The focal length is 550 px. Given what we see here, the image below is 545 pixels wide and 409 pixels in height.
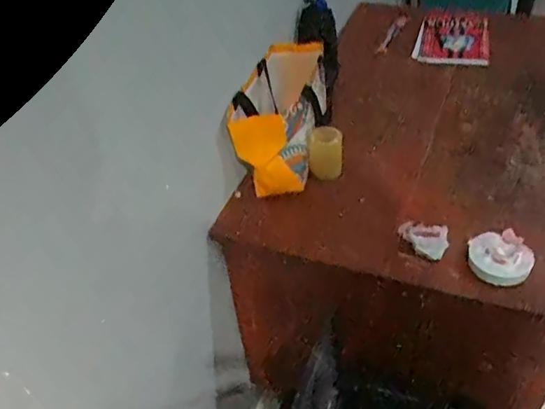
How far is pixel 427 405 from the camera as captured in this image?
102.7 centimetres

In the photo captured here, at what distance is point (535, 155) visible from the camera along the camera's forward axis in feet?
3.739

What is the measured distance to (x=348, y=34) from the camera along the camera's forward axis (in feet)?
5.471

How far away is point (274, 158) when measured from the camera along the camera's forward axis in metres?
1.000

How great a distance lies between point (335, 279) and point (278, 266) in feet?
0.395

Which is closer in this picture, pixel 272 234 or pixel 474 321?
pixel 474 321

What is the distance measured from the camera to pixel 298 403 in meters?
1.061

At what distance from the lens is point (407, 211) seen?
1186 millimetres

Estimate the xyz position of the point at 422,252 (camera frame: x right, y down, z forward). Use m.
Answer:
(0.254, 0.081, 0.931)

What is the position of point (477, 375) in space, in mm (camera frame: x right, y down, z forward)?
(355, 296, 954)

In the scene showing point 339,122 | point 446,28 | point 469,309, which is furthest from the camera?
point 339,122

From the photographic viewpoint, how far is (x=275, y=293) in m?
1.115

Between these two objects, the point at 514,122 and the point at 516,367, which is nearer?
the point at 516,367

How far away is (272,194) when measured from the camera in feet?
3.417

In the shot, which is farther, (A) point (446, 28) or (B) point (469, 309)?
(A) point (446, 28)

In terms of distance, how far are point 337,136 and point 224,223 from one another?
0.911ft

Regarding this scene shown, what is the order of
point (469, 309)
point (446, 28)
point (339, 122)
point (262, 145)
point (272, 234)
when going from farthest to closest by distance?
1. point (339, 122)
2. point (446, 28)
3. point (272, 234)
4. point (262, 145)
5. point (469, 309)

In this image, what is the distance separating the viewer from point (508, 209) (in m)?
1.001

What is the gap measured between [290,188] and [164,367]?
0.413 m

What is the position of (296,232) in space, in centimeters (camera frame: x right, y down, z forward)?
(4.7, 5.5, 109.9)

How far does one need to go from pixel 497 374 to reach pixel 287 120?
0.567m

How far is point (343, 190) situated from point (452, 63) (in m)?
0.466

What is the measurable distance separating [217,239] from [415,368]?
44.0cm
